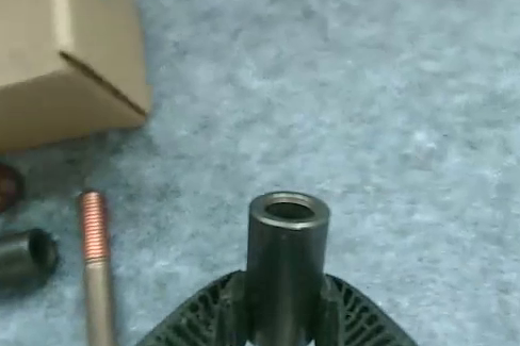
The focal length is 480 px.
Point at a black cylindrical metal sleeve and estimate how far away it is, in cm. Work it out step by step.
Location: (288, 221)
Edges: (246, 270), (323, 274)
Apparent size = sqrt((323 - 246)**2 + (274 - 270)**2) = 77 px
True size ~ 1.8 cm
Distance = focal length * true size / apparent size = 480 * 1.8 / 77 = 11.2 cm
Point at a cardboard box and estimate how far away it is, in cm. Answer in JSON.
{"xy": [50, 56], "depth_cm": 14.1}
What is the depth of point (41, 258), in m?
0.181
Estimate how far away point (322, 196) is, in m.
0.179
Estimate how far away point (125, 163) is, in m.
0.190
